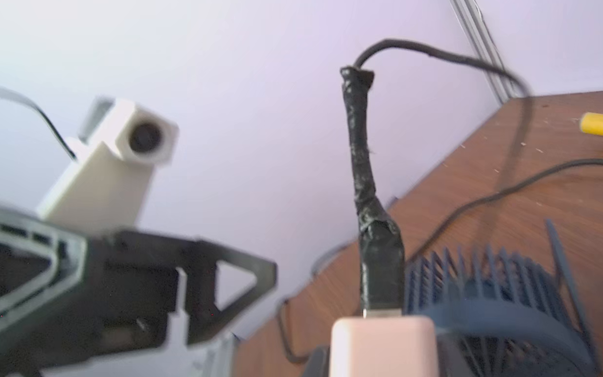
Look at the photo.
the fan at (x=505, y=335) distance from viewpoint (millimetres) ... 156
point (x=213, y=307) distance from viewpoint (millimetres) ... 242
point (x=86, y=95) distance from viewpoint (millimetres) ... 550
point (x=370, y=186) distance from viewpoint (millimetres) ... 100
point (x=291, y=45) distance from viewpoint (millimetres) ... 591
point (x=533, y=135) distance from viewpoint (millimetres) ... 450
